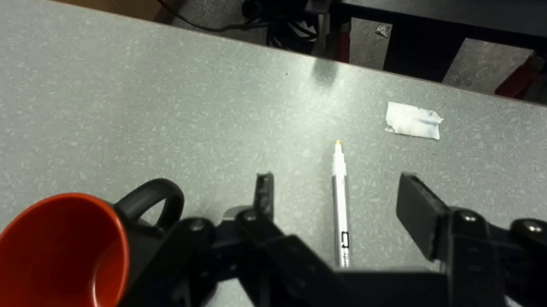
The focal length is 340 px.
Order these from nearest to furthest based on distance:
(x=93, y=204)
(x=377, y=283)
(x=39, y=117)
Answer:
(x=377, y=283) → (x=93, y=204) → (x=39, y=117)

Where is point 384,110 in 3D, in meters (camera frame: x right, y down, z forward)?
(0.088, -0.034, 0.267)

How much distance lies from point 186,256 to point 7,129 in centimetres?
33.5

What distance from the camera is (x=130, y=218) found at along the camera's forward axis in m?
0.159

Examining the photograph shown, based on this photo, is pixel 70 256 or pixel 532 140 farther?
pixel 532 140

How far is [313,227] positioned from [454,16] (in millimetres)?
195

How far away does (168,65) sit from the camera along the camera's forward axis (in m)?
0.324

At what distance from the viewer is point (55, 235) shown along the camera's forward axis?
0.201 metres

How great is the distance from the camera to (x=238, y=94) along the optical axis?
0.297 metres

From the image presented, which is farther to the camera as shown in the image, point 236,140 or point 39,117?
point 39,117

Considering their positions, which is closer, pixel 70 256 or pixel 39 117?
pixel 70 256

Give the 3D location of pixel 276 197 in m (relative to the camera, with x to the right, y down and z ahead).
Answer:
(0.003, 0.033, 0.257)

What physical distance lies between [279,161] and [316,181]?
34mm

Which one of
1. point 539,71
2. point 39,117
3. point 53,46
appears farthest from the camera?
point 53,46

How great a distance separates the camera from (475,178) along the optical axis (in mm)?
237

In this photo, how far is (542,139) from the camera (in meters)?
0.238

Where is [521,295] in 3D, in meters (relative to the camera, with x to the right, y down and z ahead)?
(0.083, 0.048, 0.114)

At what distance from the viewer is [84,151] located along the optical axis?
30.5cm

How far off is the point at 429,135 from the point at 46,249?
26.5cm

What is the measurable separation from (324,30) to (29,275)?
27.2cm

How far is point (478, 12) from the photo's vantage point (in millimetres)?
258

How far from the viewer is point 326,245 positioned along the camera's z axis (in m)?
0.238

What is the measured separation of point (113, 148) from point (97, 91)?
0.068m
